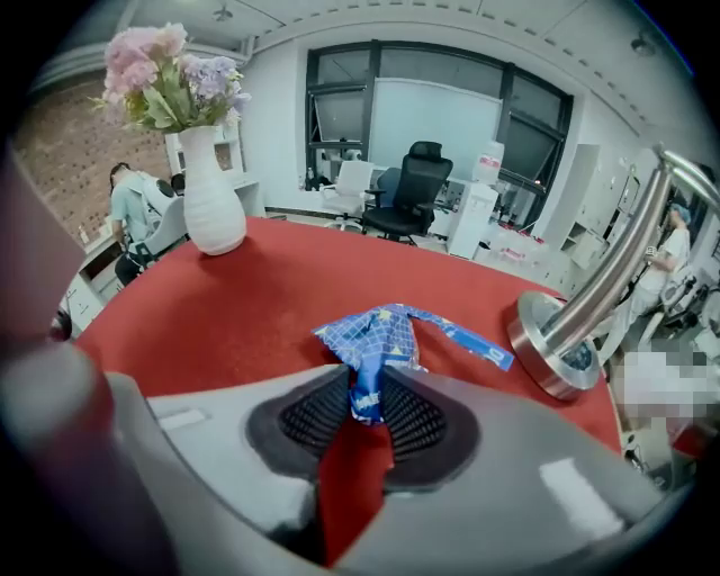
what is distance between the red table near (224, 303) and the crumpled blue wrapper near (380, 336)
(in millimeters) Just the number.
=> 182
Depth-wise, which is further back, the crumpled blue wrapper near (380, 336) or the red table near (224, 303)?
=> red table
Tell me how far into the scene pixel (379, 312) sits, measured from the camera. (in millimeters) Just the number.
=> 133
